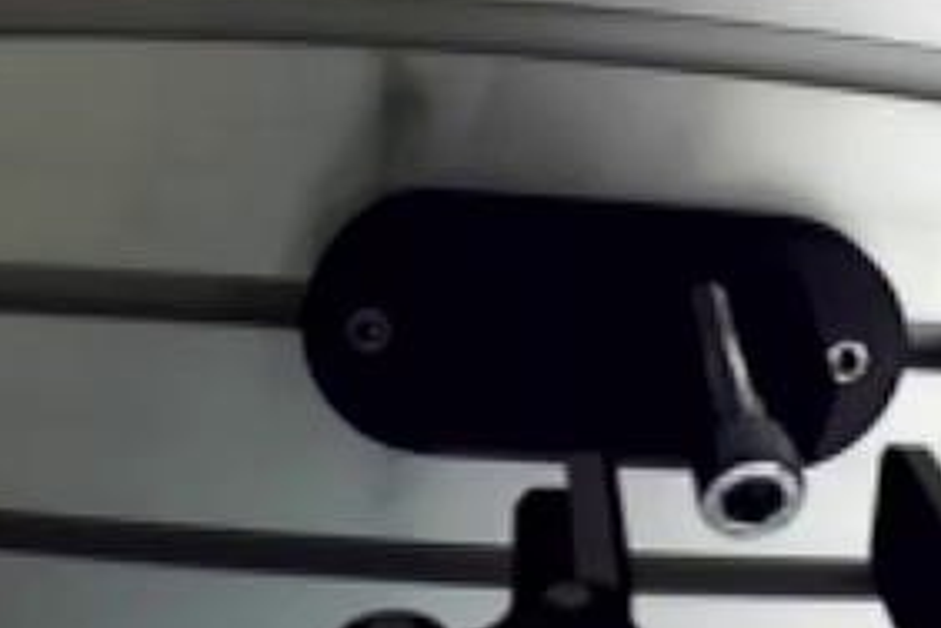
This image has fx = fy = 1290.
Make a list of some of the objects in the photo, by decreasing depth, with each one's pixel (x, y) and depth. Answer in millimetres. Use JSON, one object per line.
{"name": "black oval plate", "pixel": [438, 322], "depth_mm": 213}
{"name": "metal hex socket bolt", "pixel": [749, 469], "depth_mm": 175}

